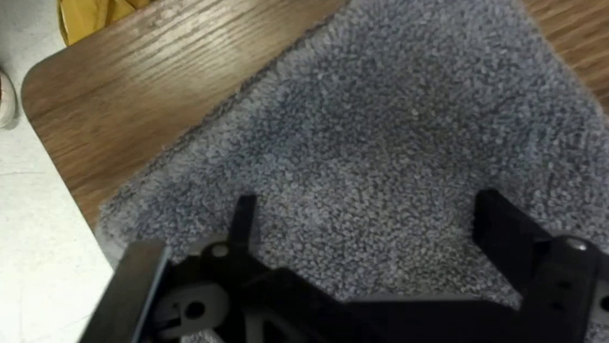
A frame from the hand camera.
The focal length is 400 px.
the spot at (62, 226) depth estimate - 989 mm
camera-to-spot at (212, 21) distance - 170 mm
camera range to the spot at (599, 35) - 162 mm
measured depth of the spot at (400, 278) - 174 mm
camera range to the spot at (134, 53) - 175 mm
